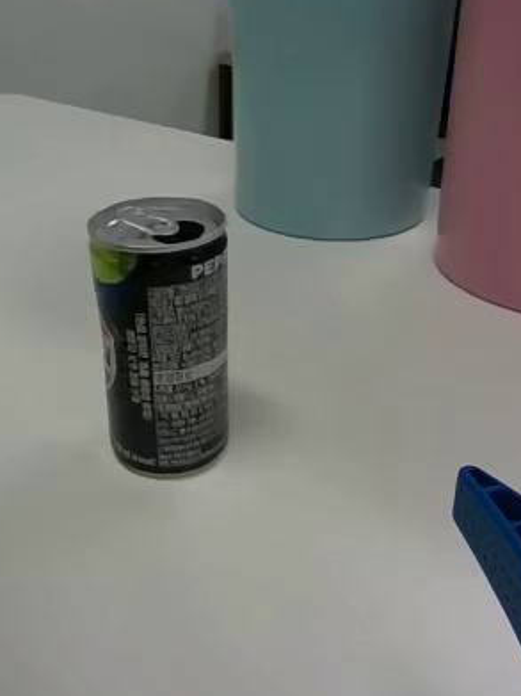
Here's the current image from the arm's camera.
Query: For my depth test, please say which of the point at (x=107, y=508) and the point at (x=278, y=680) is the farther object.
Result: The point at (x=107, y=508)
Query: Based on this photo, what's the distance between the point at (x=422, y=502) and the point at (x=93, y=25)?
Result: 1633 millimetres
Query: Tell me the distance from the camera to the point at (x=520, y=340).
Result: 388 millimetres
